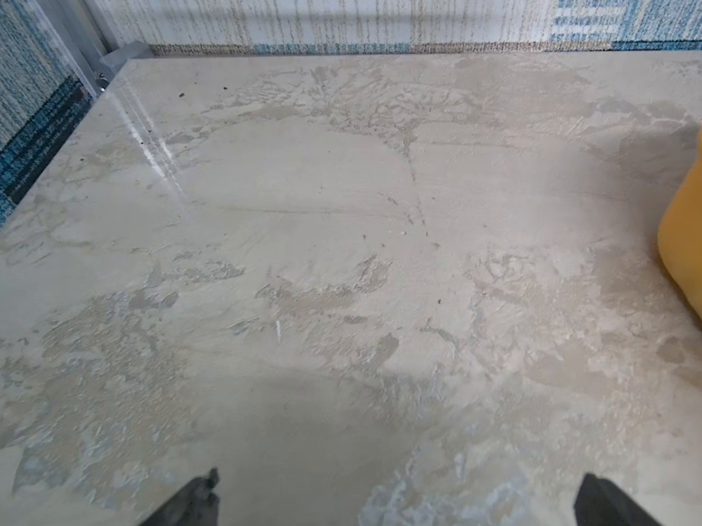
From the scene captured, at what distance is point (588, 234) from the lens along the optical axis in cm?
20.5

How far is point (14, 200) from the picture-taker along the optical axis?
0.310 meters

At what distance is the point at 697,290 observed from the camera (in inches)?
6.26

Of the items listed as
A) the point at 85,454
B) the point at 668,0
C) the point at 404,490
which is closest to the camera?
the point at 404,490

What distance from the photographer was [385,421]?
0.164 metres

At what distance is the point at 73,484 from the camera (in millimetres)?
170

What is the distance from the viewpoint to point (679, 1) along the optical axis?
0.309 meters

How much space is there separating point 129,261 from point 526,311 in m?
0.225

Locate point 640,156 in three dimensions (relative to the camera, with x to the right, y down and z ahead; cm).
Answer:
(19.9, -6.9, 23.5)

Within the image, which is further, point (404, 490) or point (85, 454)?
point (85, 454)

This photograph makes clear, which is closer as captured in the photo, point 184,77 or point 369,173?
point 369,173

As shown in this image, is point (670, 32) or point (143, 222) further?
point (670, 32)

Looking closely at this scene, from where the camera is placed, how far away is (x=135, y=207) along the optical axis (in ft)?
0.879

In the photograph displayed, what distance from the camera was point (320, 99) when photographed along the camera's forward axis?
0.321 metres

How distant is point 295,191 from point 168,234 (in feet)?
0.260

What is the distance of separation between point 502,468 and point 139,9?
0.450 meters

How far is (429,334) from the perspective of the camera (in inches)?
7.27

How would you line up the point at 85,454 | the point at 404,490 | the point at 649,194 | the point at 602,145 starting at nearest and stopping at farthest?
the point at 404,490, the point at 85,454, the point at 649,194, the point at 602,145

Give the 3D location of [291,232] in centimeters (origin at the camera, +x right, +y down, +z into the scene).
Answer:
(-3.4, -1.7, 23.7)

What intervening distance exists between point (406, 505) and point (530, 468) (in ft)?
0.172

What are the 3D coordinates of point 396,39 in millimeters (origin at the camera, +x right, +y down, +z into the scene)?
(45, -198, 366)

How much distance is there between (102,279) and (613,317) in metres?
0.278

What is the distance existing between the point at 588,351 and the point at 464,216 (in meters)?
0.100
